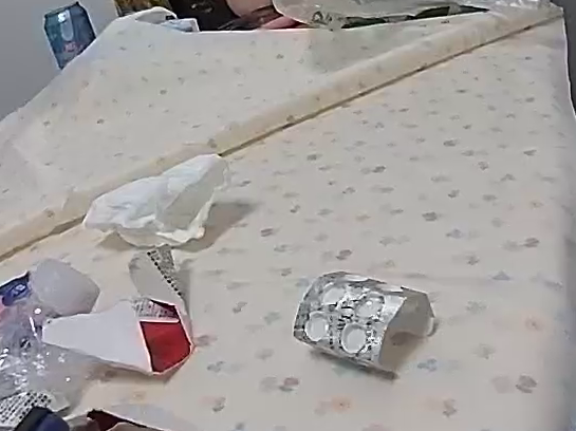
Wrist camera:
Is the blister pack positioned on the right or on the left of the tissue, as seen in the image?
right

In the picture, is the blister pack further left or further right than the paper scraps?
right

To get the tissue to the blister pack, which way does it have to go in the frame: down or up?
down

Which direction on screen, down or up, brings the tissue to the paper scraps?
down

depth check: moving the blister pack to the tissue, does it go closer to the camera or farther from it?
farther

Does the blister pack have a width below 2.2 inches? Reply YES or NO.
YES

